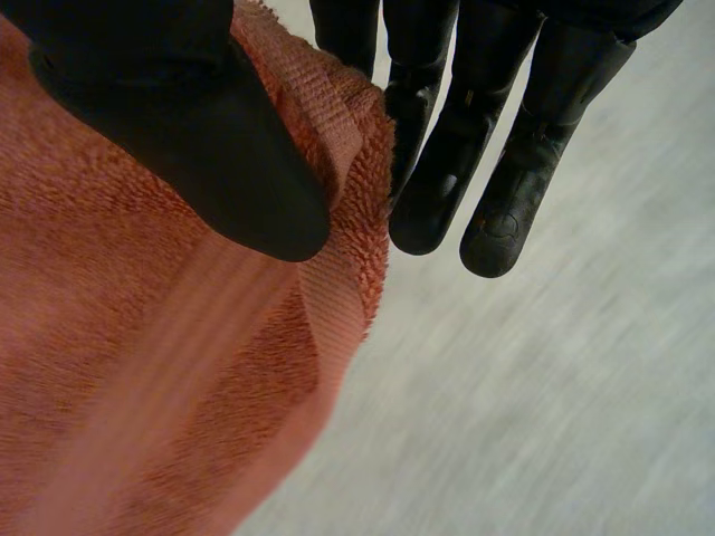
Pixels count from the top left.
* **the surface at [501, 344] to the surface at [480, 499] straight line (centimetres):** 12.3
* **viewer distance to the surface at [501, 344] (centimetres):** 36.4
* **camera-to-surface at [649, 294] distance (centimetres):** 37.1
